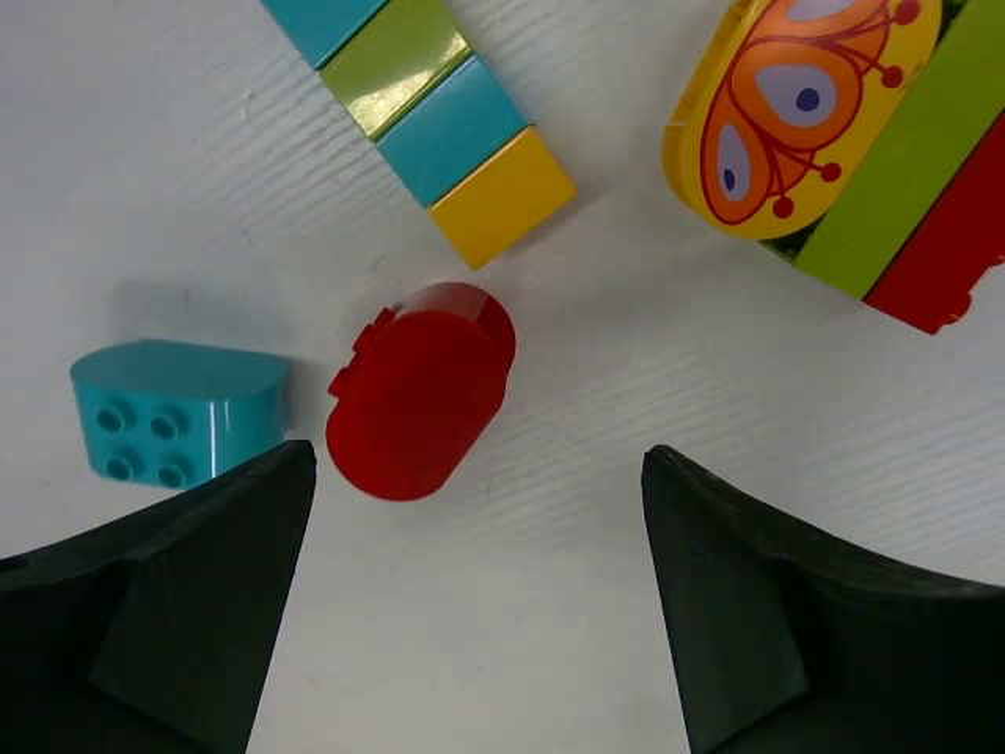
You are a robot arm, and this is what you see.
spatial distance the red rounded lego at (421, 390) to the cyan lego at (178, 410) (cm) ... 7
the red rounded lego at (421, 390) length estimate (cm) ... 7
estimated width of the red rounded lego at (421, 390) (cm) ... 4
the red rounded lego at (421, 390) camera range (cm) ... 16
